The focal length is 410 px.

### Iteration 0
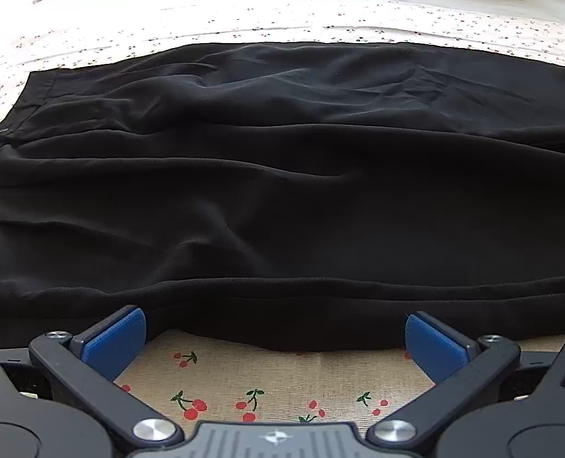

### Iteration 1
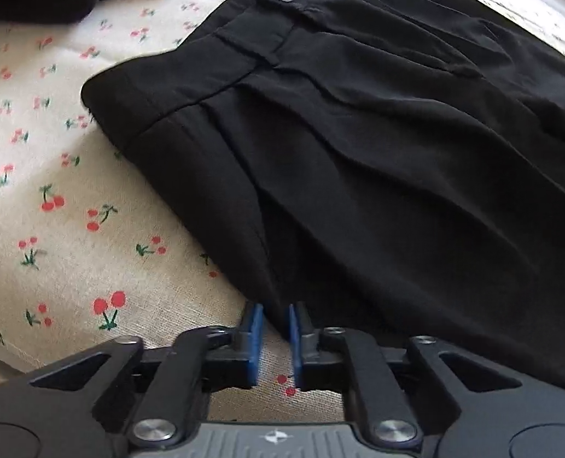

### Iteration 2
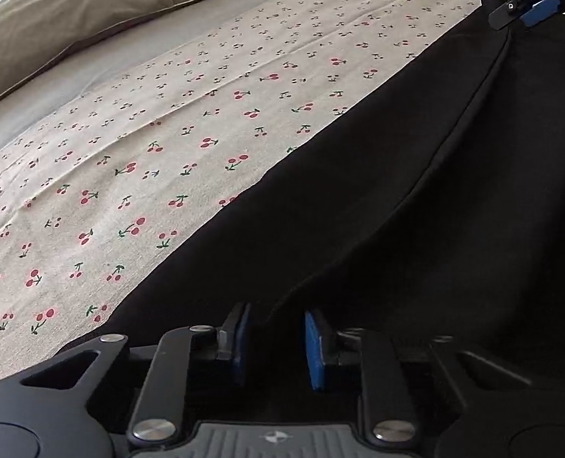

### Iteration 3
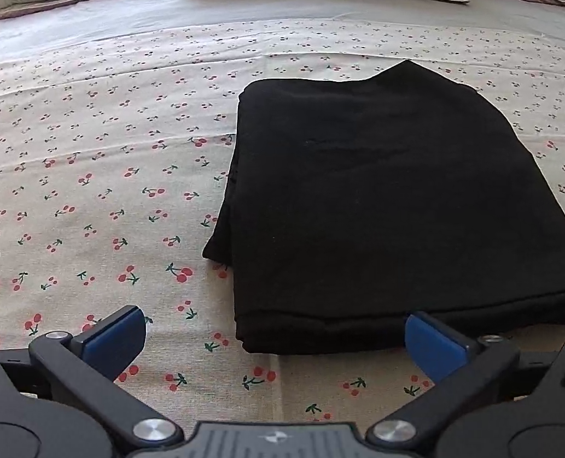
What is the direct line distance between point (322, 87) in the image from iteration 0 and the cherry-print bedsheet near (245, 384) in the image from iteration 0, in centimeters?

28.4

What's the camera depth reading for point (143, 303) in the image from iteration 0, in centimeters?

17.9

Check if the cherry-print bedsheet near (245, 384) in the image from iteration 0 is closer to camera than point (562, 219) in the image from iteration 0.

yep

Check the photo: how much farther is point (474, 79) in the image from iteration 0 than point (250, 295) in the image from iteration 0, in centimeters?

20.8

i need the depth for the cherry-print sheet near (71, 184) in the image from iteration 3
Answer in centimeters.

33.7

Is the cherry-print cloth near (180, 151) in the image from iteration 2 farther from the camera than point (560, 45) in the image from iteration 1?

nope

